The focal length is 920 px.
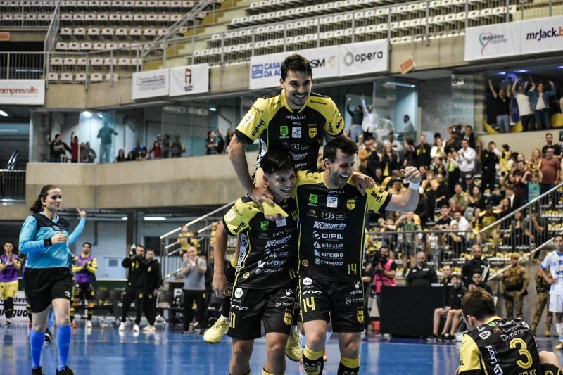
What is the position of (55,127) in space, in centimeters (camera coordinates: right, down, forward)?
(-1014, -268, 4122)

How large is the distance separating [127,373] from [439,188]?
15.2m

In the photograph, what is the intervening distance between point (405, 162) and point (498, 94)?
4447 mm

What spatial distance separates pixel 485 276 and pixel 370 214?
566cm

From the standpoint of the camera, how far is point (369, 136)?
98.9ft

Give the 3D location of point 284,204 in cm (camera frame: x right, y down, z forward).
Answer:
(3, 15, 820)

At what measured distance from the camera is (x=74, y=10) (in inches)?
1649

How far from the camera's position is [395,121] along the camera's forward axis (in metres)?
31.8

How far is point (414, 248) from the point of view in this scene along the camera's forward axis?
78.6 feet

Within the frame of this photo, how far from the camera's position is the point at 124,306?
24.0 metres

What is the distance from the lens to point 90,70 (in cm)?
3997

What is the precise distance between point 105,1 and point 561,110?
73.4 feet

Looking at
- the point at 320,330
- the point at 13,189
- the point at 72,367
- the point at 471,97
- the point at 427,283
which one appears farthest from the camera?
the point at 13,189

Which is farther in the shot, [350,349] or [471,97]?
[471,97]

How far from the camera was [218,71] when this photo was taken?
35812 mm

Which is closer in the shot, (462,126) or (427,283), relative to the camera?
(427,283)

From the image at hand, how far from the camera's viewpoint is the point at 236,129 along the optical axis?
27.2ft

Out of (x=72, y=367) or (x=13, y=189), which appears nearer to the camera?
(x=72, y=367)

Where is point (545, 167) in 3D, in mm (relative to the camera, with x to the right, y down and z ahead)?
(6862, -512, 23875)

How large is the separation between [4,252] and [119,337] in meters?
6.51

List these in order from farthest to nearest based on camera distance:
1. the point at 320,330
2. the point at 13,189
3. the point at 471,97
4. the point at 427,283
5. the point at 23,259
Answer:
the point at 13,189
the point at 471,97
the point at 23,259
the point at 427,283
the point at 320,330

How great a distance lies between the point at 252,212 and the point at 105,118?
33070mm

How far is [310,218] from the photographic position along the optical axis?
8.12 meters
